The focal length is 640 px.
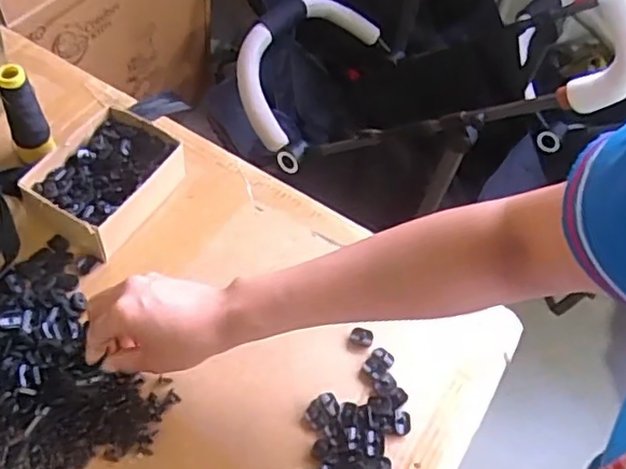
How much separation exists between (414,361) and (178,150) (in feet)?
0.953

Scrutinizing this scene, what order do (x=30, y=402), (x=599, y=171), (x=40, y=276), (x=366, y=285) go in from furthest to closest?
(x=40, y=276), (x=30, y=402), (x=366, y=285), (x=599, y=171)

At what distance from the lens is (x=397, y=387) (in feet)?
1.774

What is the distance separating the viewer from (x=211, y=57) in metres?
1.925

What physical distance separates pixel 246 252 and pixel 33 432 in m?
0.243

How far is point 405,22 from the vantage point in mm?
1400

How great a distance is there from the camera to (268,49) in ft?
4.193

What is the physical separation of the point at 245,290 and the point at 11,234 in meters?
0.248

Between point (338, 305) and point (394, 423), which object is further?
point (394, 423)

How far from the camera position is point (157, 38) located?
155.3 cm

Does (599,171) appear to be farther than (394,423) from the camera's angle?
No

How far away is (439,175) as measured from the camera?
105.1 cm

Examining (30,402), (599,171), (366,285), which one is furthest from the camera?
(30,402)

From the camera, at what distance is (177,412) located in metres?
0.516

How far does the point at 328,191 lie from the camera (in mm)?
1190

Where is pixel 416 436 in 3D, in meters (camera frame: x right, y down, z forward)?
(0.080, 0.159, 0.521)

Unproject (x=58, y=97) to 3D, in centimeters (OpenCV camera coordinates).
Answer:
(-28.4, -15.3, 69.5)

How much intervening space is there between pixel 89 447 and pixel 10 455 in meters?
0.056

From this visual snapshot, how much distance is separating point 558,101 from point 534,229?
50.6 cm

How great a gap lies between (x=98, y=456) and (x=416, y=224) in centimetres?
29.5

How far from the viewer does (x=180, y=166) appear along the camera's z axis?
0.616m

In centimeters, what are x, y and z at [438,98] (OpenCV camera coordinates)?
(28.1, -30.9, 143.8)

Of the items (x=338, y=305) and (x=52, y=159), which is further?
(x=52, y=159)
